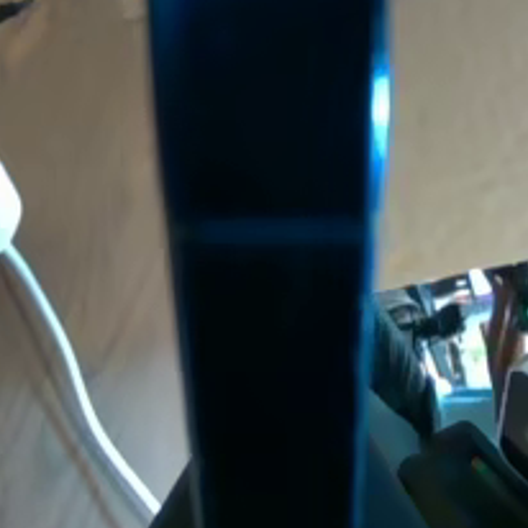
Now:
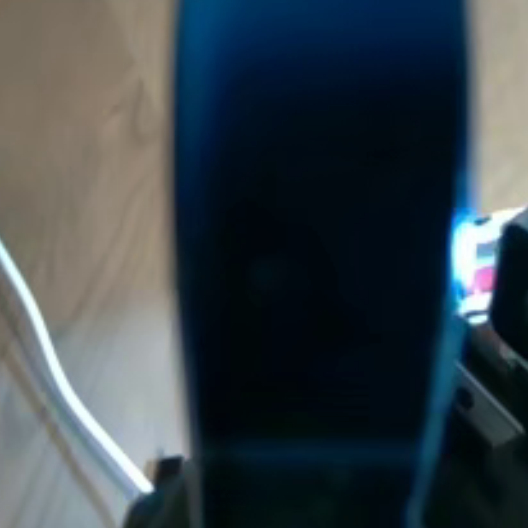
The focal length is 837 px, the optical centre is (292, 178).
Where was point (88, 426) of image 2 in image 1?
[116, 465]
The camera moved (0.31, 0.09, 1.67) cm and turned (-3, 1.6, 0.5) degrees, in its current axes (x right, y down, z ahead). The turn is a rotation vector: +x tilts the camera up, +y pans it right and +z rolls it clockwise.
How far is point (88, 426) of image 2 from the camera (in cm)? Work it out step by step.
Same point in image 1: (116, 465)
Lens distortion: small
Without the rotation = (116, 465) rotated by (3, -1.6, -0.5) degrees = (97, 420)
Disparity in x = 97 - 88 = 9 px, too small to triangulate
Depth ≈ 59.7 cm
